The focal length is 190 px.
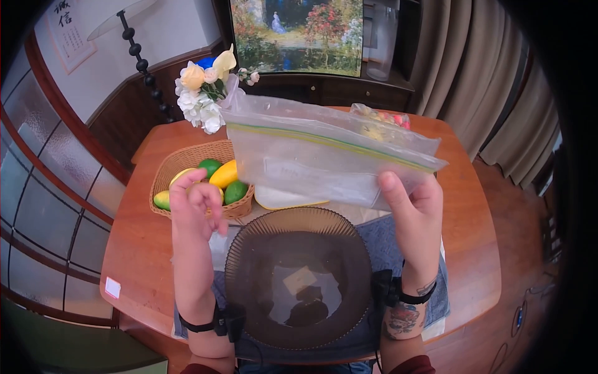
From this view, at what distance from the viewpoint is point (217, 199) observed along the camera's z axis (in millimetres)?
207

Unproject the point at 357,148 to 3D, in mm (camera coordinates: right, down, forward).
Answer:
(60, -33, 129)

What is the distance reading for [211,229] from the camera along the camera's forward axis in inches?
9.04

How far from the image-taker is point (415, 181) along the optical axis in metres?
0.138

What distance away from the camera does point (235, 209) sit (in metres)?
0.383

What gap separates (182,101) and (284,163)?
38.0 cm

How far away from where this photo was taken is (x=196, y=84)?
1.110ft

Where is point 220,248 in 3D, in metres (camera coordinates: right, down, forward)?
(-0.125, 0.121, 0.405)

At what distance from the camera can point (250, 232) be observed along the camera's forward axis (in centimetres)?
36.6

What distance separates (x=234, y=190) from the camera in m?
0.421

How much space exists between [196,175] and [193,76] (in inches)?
10.78

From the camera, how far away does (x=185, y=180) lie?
0.195m

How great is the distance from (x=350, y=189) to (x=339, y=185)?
0.040 ft

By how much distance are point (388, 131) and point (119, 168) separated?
4.925 feet

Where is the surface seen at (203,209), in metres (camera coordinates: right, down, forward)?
(-0.090, 0.019, 0.225)

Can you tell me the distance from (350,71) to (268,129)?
2.657 ft

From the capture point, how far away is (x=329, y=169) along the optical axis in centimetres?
15.5
